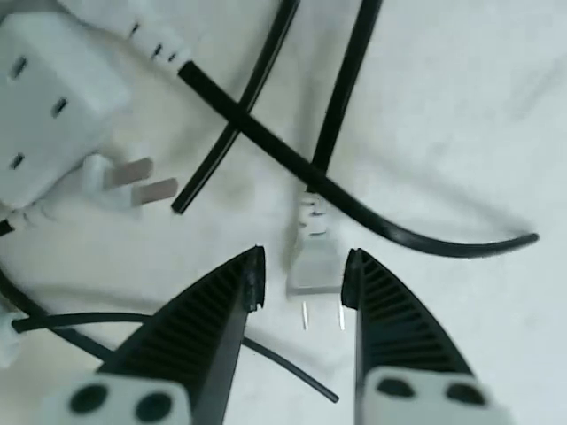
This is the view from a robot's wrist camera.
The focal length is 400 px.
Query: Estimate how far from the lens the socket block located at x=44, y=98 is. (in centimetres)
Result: 9.4 cm.
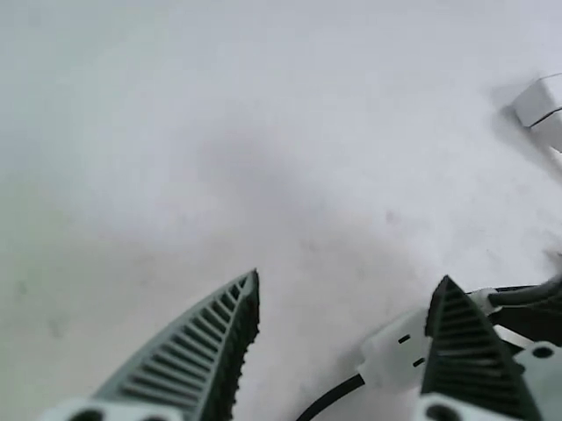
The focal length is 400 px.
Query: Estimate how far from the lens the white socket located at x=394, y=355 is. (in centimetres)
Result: 19.7 cm.
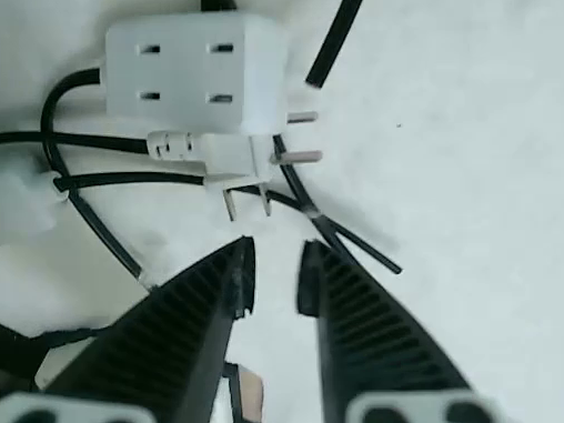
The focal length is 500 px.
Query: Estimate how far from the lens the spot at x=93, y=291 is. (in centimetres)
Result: 23.0 cm.
